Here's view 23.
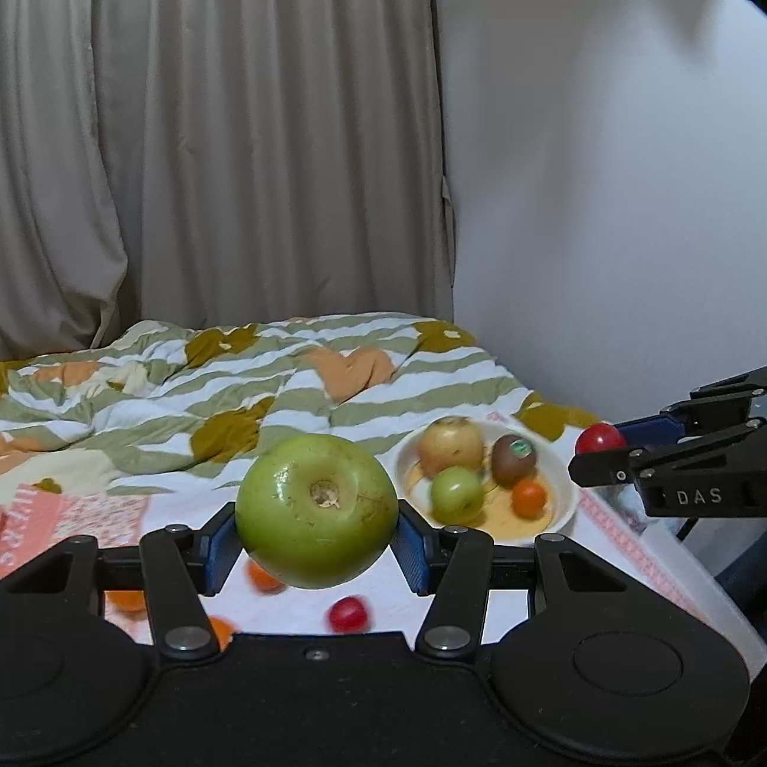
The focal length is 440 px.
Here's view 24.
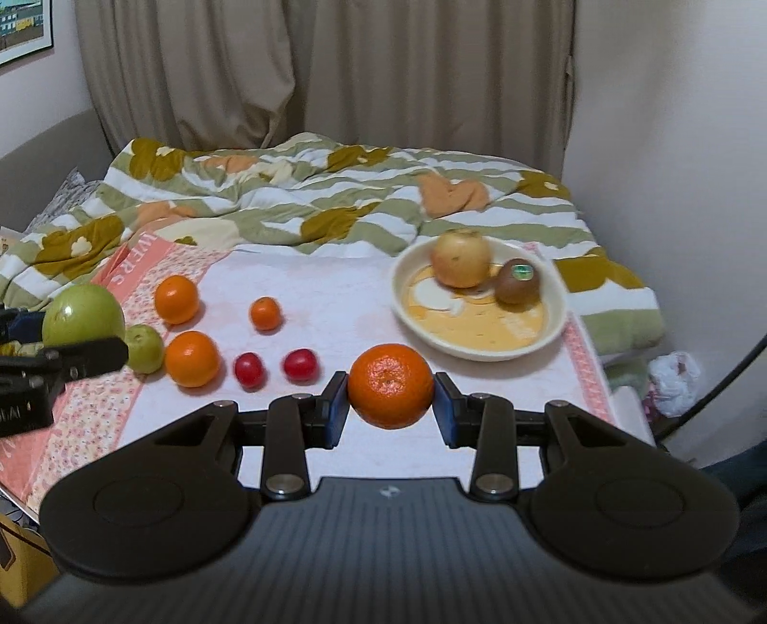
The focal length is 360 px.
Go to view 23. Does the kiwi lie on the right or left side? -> Right
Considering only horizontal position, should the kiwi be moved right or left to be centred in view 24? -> Left
